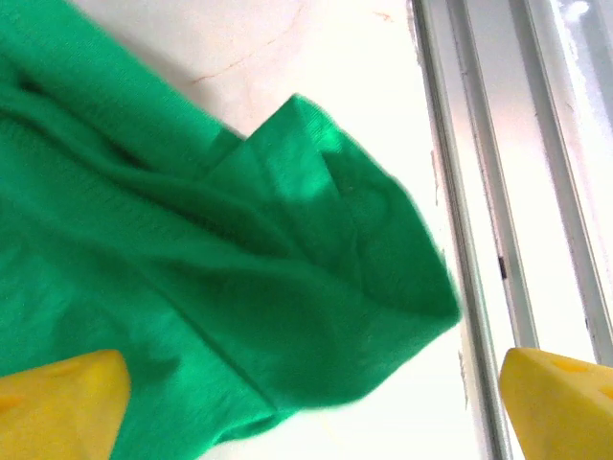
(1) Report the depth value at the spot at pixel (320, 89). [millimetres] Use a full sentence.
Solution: From the lens, the spot at pixel (320, 89) is about 199 millimetres away.
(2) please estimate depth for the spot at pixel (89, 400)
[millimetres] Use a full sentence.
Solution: The spot at pixel (89, 400) is at a depth of 80 millimetres.
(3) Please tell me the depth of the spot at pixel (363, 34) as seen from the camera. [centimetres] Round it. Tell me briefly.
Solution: The depth of the spot at pixel (363, 34) is 20 centimetres.
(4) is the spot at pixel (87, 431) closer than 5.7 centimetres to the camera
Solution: Nope.
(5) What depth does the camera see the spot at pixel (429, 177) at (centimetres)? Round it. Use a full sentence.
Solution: Seen from the camera, the spot at pixel (429, 177) lies at a depth of 18 centimetres.
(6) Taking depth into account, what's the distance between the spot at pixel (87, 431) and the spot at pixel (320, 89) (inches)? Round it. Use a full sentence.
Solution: Measured in 3D, the distance from the spot at pixel (87, 431) to the spot at pixel (320, 89) is 7 inches.
